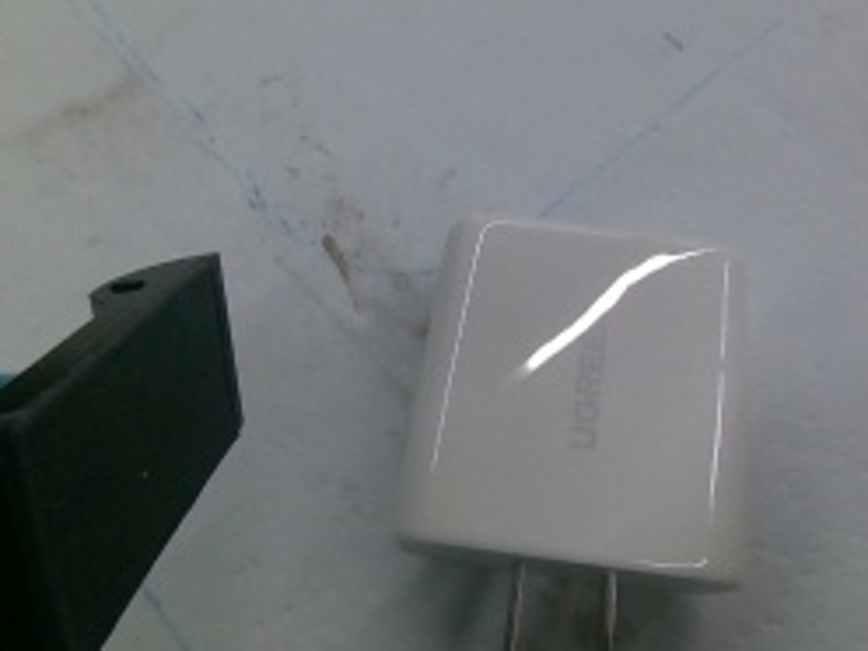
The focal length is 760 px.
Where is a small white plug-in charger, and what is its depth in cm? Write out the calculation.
Position in the image: (575, 393)
Opposite edges: (408, 443), (743, 474)
Apparent size = √((743 - 408)² + (474 - 443)²) = 336 px
Physical size ≈ 4.6 cm
Depth = focal length · physical size / apparent size = 760 · 4.6 / 336 = 10.4 cm
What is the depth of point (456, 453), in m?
0.102
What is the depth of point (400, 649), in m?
0.115
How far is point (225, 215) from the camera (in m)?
0.146
